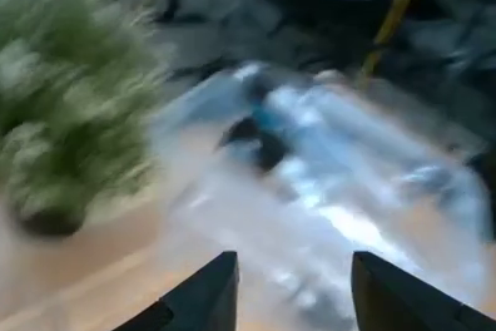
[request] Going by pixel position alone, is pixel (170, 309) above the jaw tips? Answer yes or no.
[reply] No.
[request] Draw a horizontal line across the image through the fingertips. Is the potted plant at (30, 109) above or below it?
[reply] Above.
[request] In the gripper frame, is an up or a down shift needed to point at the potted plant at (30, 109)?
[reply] Up.
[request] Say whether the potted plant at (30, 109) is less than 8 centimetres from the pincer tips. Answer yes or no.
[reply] No.
